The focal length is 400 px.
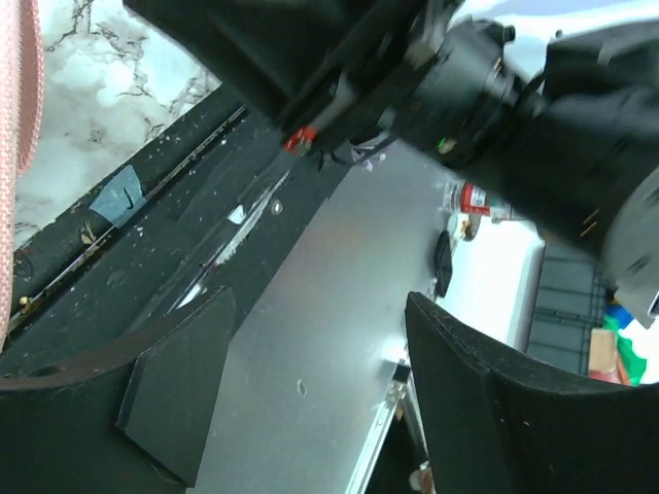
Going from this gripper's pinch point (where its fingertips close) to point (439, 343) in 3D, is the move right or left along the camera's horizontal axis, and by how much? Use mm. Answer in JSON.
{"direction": "right", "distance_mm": 33}

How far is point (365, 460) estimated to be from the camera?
1.975 ft

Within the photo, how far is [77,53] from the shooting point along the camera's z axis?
19.5cm

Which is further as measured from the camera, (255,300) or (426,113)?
(255,300)

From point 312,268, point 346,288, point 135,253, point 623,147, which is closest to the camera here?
point 623,147

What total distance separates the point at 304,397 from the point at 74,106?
335mm

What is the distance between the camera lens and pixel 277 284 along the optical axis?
35.9 cm

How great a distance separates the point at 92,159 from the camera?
207 mm

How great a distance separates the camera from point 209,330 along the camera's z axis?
0.12 m

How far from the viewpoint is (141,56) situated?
223 millimetres

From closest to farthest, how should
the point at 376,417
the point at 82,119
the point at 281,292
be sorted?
the point at 82,119
the point at 281,292
the point at 376,417

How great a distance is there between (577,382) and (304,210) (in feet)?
1.06

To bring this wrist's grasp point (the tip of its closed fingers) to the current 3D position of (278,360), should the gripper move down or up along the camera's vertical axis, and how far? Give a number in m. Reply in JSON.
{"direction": "down", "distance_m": 0.083}

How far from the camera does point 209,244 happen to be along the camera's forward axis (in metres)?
0.28

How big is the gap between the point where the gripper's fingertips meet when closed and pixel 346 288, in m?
0.33

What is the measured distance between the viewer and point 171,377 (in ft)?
0.30

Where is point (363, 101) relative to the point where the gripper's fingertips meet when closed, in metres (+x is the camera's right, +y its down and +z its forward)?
(0.019, -0.077, 0.007)

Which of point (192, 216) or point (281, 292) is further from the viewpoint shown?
point (281, 292)

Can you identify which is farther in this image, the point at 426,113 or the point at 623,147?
the point at 426,113

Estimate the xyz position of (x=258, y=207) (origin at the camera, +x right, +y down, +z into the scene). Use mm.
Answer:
(-59, -36, 323)

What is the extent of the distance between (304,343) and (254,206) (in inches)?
6.34

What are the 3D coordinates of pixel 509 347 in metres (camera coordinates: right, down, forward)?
(0.041, 0.022, 0.092)

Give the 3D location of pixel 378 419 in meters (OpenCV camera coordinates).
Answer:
(0.072, 0.262, 0.628)

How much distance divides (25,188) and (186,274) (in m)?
0.11

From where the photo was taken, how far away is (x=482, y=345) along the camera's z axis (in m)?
0.09

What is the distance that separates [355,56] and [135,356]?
126 millimetres

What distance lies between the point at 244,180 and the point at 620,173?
0.24m
